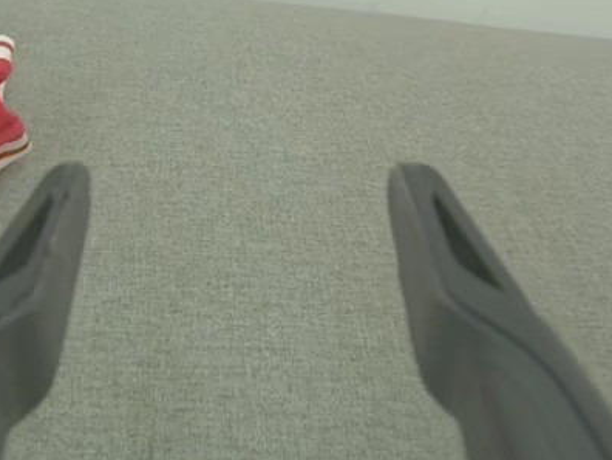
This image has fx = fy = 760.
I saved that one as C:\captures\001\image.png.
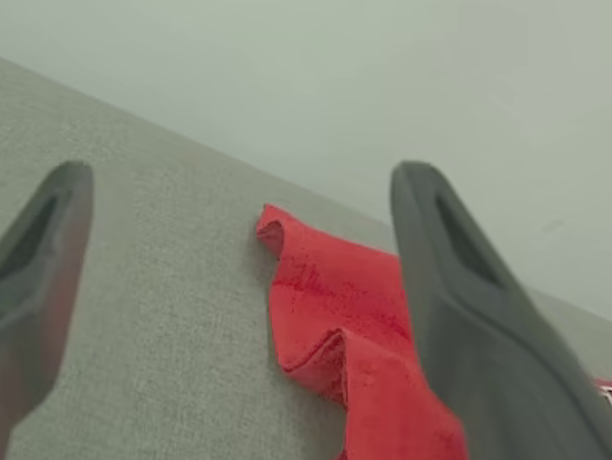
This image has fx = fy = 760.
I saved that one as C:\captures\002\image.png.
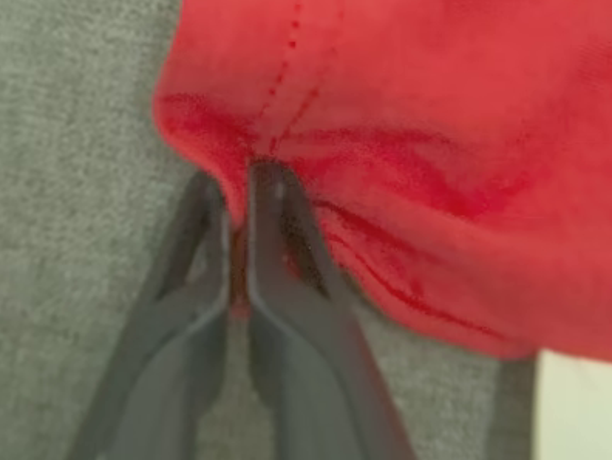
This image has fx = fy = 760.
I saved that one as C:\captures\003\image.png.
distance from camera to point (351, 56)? 0.096 m
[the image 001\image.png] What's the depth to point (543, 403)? 0.074 m
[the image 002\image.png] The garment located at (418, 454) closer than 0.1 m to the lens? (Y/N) N
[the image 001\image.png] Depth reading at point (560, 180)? 0.368 m
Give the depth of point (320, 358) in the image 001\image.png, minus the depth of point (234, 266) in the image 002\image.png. -0.109 m
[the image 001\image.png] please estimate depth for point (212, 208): 0.304 m
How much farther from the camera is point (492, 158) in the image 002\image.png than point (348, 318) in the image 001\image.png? 0.404 m
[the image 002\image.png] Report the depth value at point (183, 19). 0.614 m
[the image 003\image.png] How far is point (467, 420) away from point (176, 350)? 0.045 m
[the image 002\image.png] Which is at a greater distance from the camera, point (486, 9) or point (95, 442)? point (486, 9)
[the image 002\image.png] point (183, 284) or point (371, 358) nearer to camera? point (371, 358)
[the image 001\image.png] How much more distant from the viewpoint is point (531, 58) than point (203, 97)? 0.119 m
